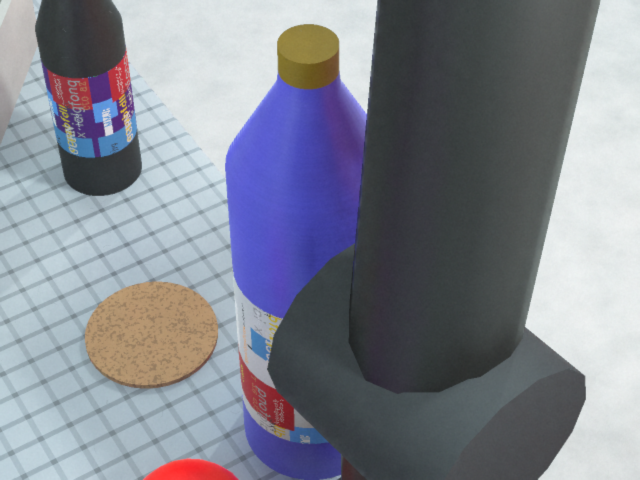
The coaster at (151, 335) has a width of 9.0 centimetres.
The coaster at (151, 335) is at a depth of 91.5 centimetres.
